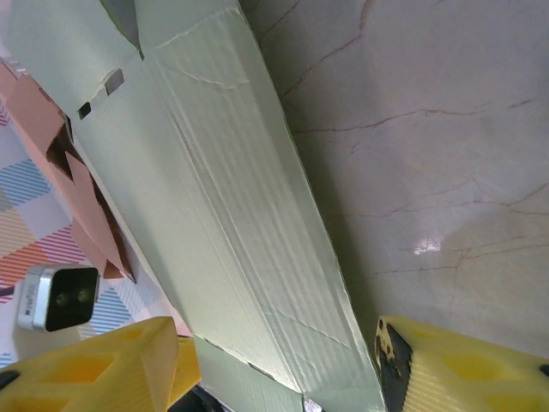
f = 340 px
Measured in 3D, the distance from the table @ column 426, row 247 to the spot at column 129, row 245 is 14 inches.
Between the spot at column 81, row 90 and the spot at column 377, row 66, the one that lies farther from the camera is the spot at column 81, row 90.
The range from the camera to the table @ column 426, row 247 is 4 inches.
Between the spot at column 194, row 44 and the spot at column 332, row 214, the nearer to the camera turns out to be the spot at column 194, row 44.
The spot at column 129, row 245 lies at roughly 15 inches from the camera.
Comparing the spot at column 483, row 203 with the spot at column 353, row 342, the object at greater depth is the spot at column 353, row 342.
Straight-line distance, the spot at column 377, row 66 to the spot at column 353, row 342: 3 inches.
